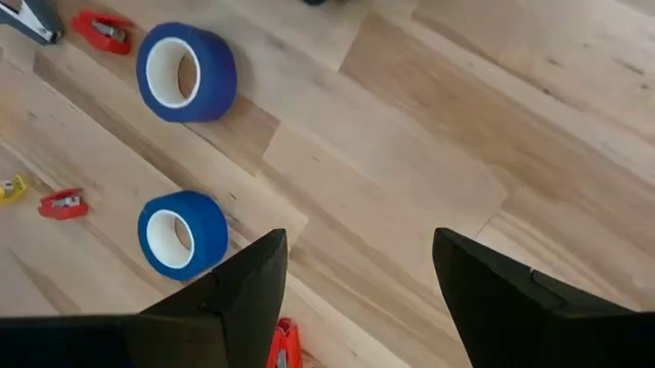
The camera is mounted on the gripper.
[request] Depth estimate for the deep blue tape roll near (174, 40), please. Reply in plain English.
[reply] The deep blue tape roll near (174, 40) is at a depth of 7.8 inches.
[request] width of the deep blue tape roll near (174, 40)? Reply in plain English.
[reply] The width of the deep blue tape roll near (174, 40) is 2.5 inches.
